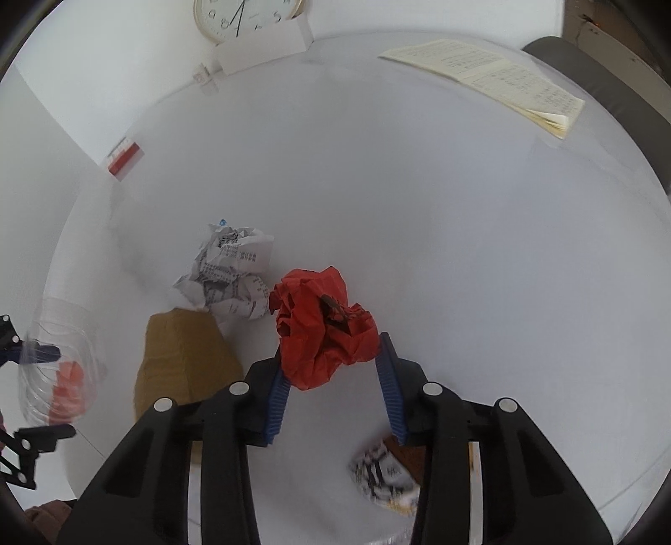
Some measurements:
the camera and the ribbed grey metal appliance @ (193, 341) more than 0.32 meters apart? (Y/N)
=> not in this picture
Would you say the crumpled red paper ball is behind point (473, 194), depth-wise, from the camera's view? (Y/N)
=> N
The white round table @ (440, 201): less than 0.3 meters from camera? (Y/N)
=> Y
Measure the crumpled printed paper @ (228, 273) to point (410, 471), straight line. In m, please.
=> approximately 0.148 meters
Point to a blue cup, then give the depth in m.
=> no blue cup in view
